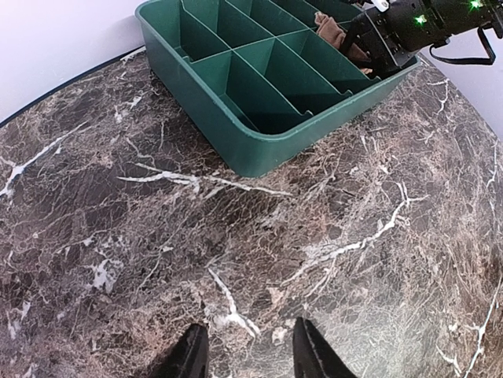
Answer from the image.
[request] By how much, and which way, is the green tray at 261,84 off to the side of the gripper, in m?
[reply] Right by 0.013 m
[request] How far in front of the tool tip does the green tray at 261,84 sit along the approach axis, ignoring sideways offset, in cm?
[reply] 19.8 cm
